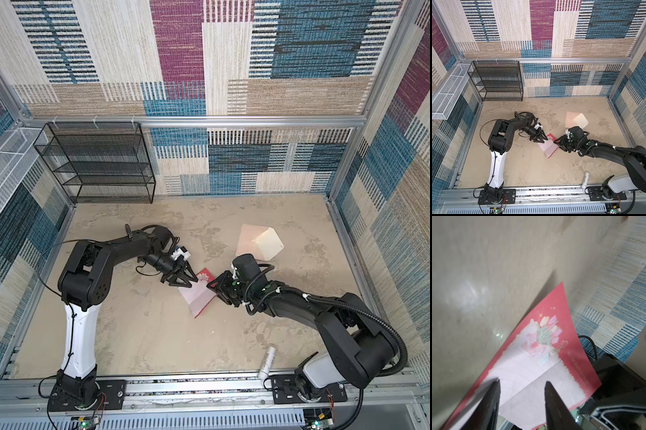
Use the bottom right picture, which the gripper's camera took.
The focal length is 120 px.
If I wanted my jaws lined up with the tulip bouquet at (548, 330), how far would I slide sideways?
0.022m to the right
How far must the jaws travel forward to reach the level of the letter at (533, 364)?
0.020m
what's the forward distance to the tulip bouquet at (548, 330) from the fingertips along the gripper's pointing direction
0.021m
Is the letter at (533, 364) located on the left relative to the gripper in this image? (Y/N)
N
In the wrist-mounted camera's picture, how far above or below the tool's aim does the tulip bouquet at (548, 330) appear?
0.037m up
Using the camera on my hand, how far up or down is the letter at (533, 364) from where I point?
0.004m up
